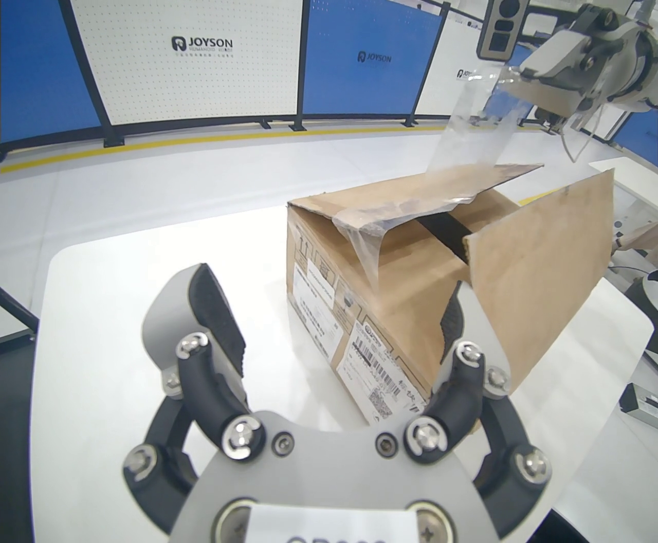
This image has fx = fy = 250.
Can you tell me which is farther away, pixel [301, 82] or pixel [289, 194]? Pixel [301, 82]
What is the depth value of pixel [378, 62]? 2.32 m
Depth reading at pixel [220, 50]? 1.69 m
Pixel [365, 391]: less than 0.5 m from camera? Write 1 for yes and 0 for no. 1
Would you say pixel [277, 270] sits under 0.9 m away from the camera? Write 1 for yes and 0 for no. 1
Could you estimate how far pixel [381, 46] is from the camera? 2.21 m
